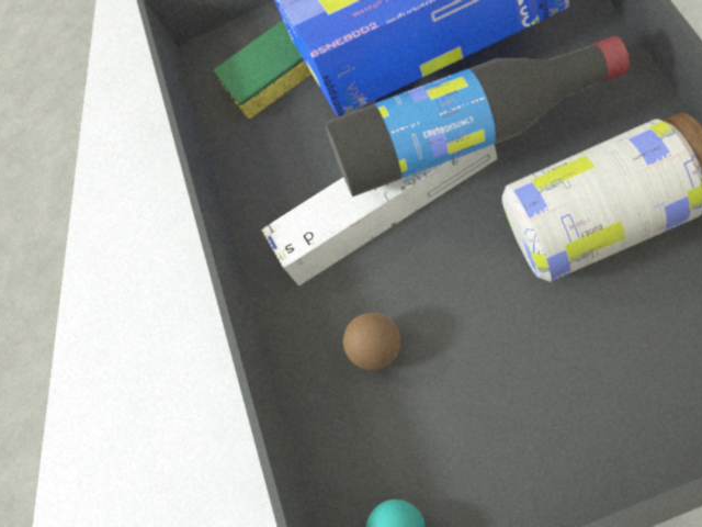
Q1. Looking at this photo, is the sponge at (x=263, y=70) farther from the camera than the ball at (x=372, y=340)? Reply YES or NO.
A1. YES

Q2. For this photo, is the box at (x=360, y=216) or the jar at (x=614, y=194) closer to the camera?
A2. the jar

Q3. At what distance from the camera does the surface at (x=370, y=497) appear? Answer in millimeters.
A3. ~560mm

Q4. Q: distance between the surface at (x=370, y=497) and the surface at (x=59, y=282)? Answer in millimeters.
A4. ~1433mm

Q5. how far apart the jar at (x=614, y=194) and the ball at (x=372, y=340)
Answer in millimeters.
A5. ~197mm

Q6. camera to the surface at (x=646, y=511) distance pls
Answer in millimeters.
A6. ~439mm

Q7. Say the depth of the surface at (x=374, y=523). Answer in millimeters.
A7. ~515mm

